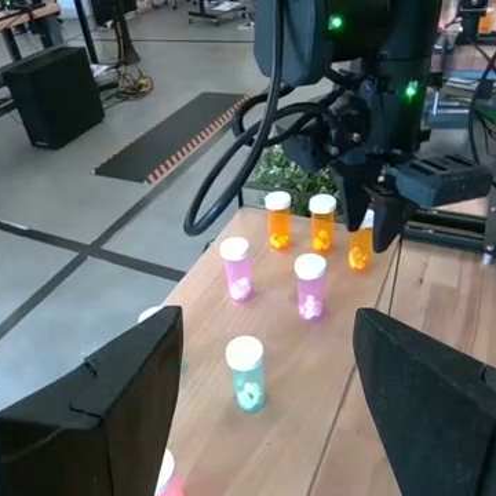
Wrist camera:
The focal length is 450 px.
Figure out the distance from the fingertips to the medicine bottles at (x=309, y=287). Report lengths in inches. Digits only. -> 11.2
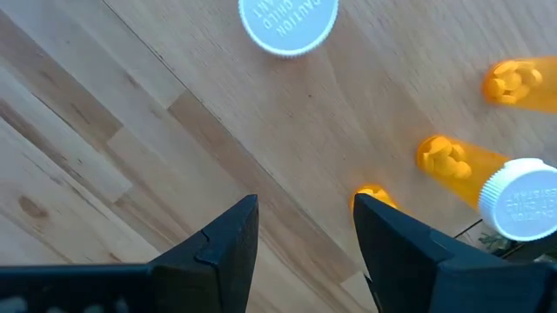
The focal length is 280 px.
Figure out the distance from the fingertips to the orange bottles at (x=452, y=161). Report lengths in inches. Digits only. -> 3.1
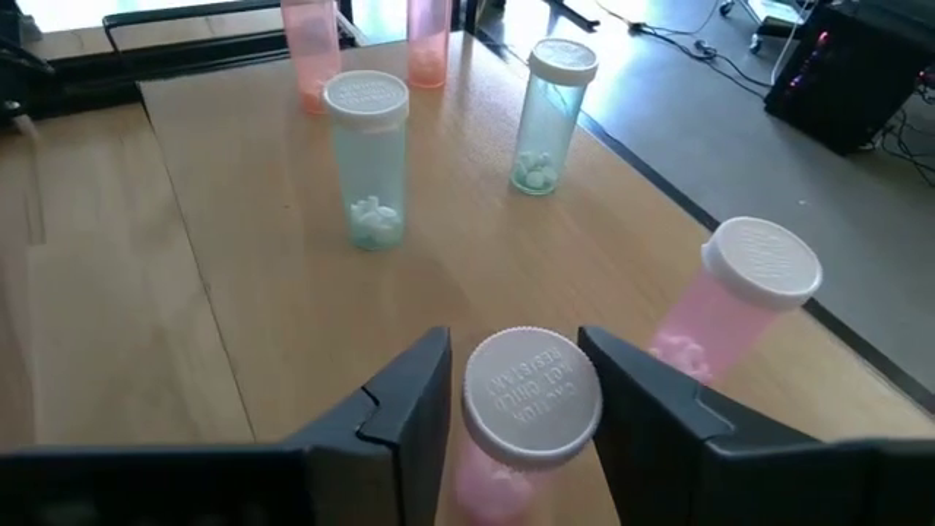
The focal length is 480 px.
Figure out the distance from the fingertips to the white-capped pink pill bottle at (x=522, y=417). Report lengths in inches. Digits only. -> 1.1
